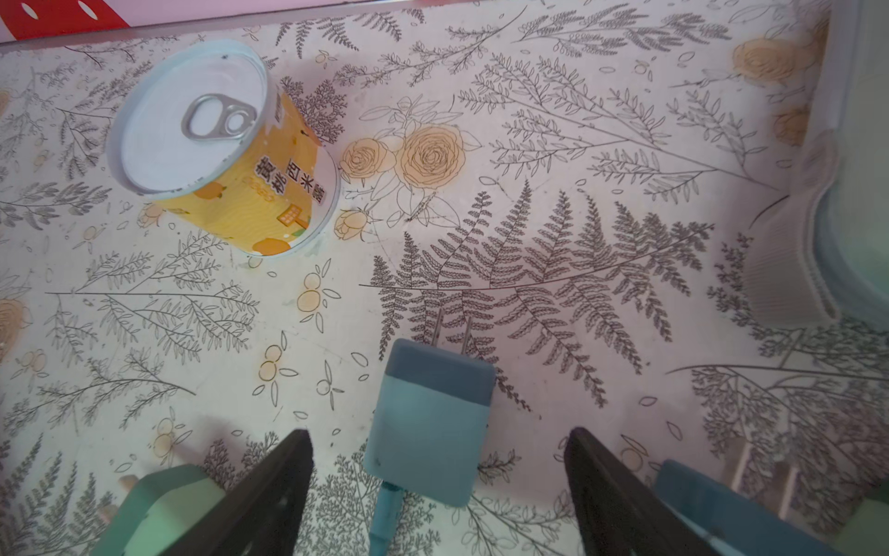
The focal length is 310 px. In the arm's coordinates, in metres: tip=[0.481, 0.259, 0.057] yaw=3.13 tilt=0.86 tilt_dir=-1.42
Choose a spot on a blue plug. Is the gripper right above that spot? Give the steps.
Blue plug: at (431, 423)
Where the gripper would land: (443, 443)
Error right in the picture ≈ -0.005 m
Error up in the picture ≈ 0.005 m
Picture right, in the arm's axes = (cos(yaw), sin(yaw)) = (cos(3.13), sin(3.13)) = (-1.000, 0.012)
Picture up, in the arm's axes = (-sin(yaw), cos(yaw)) = (-0.012, -1.000)
Move = error right × picture right + error up × picture up = -0.005 × (-1.000, 0.012) + 0.005 × (-0.012, -1.000) = (0.005, -0.005) m
Goal = tip + move = (0.481, 0.259) + (0.005, -0.005) = (0.486, 0.254) m
Length of the move = √(0.005² + (-0.005)²) = 0.007 m
Lined up (within 0.02 m)? 0.007 < 0.02, so yes
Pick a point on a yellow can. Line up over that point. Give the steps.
Yellow can: at (216, 154)
Where the gripper would land: (443, 443)
Error right in the picture ≈ -0.082 m
Error up in the picture ≈ 0.096 m
Picture right, in the arm's axes = (cos(yaw), sin(yaw)) = (cos(3.13), sin(3.13)) = (-1.000, 0.012)
Picture up, in the arm's axes = (-sin(yaw), cos(yaw)) = (-0.012, -1.000)
Move = error right × picture right + error up × picture up = -0.082 × (-1.000, 0.012) + 0.096 × (-0.012, -1.000) = (0.081, -0.097) m
Goal = tip + move = (0.481, 0.259) + (0.081, -0.097) = (0.562, 0.162) m
Length of the move = √(0.081² + (-0.097)²) = 0.126 m
Lined up to begin with (within 0.02 m)? 0.126 ≥ 0.02, so no
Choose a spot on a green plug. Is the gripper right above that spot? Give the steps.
Green plug: at (164, 505)
Where the gripper would land: (443, 443)
Error right in the picture ≈ -0.111 m
Error up in the picture ≈ -0.022 m
Picture right, in the arm's axes = (cos(yaw), sin(yaw)) = (cos(3.13), sin(3.13)) = (-1.000, 0.012)
Picture up, in the arm's axes = (-sin(yaw), cos(yaw)) = (-0.012, -1.000)
Move = error right × picture right + error up × picture up = -0.111 × (-1.000, 0.012) + (-0.022) × (-0.012, -1.000) = (0.111, 0.021) m
Goal = tip + move = (0.481, 0.259) + (0.111, 0.021) = (0.592, 0.280) m
Length of the move = √(0.111² + 0.021²) = 0.113 m
Lined up (within 0.02 m)? 0.113 ≥ 0.02, so no
